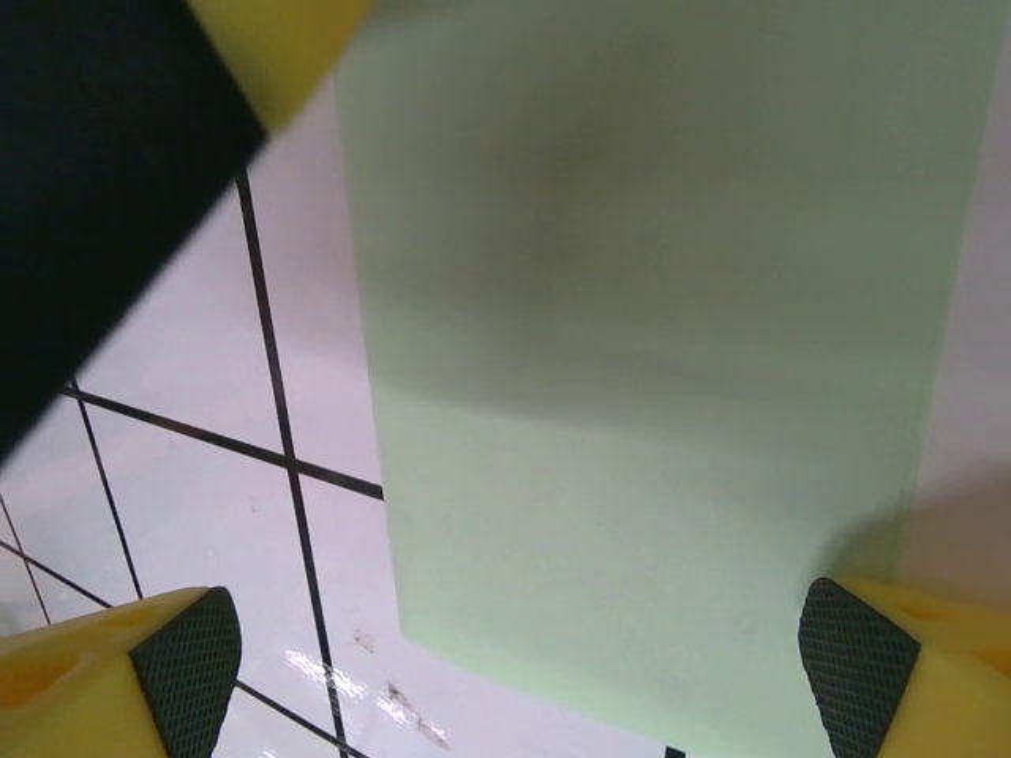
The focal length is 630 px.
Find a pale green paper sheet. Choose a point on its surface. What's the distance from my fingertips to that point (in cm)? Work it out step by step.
Where the fingertips would meet: at (518, 615), depth: about 9.3 cm
Pale green paper sheet: at (657, 229), depth: about 9.1 cm
Ahead = object depth - fingertip depth = 9.1 - 9.3 = -0.2 cm
Right of the fingertips: about 2.0 cm
Down from the fingertips: about -5.7 cm
Straight-line distance = sqrt(ahead^2 + right^2 + down^2) = sqrt((-0.2)^2 + 2.0^2 + (-5.7)^2) = 6.0 cm
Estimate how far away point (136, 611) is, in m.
0.08
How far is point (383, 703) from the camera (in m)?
0.17
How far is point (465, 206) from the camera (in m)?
0.10
